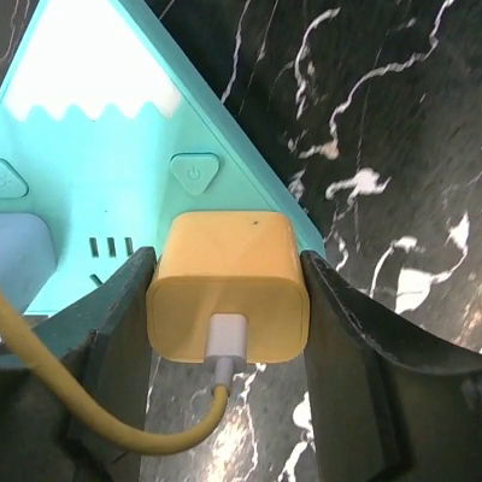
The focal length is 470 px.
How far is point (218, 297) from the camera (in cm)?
11.8
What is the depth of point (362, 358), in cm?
7.0
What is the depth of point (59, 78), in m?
0.14
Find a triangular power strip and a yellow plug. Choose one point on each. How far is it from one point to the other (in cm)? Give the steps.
Triangular power strip: pixel (107, 139), depth ≈ 15.0 cm
Yellow plug: pixel (228, 262), depth ≈ 12.3 cm
Gap in the image plane ≈ 5.2 cm
Depth gap = 15.0 - 12.3 = 2.7 cm
Total distance = √(gap in the image plane² + depth gap²) = √(5.2² + 2.7²) = 5.9 cm
